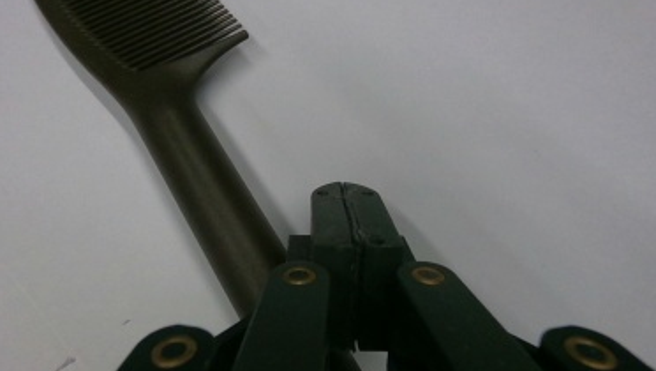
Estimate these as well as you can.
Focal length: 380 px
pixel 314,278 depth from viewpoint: 7 centimetres
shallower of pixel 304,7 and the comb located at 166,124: the comb located at 166,124
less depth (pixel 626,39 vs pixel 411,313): pixel 411,313
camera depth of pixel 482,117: 13 centimetres
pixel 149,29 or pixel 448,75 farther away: pixel 448,75
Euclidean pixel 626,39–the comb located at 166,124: 15 centimetres
